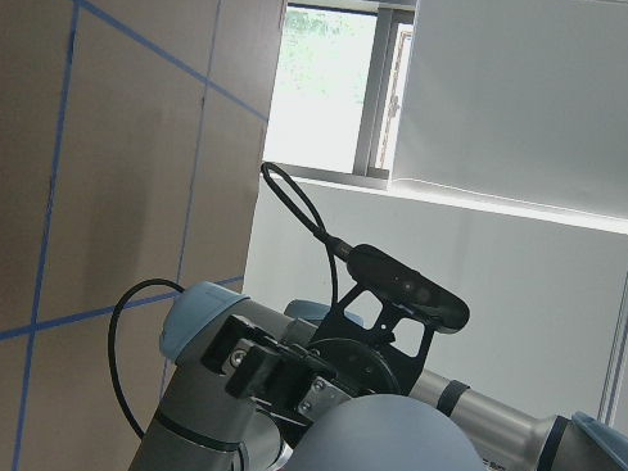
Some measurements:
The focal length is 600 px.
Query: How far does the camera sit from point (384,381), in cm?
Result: 36.7 centimeters
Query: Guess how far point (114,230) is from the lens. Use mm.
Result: 888 millimeters
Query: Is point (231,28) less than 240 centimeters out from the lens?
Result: Yes
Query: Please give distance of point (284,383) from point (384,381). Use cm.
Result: 9.7 centimeters
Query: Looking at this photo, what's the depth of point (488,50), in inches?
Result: 96.3 inches
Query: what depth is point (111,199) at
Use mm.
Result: 867 millimeters
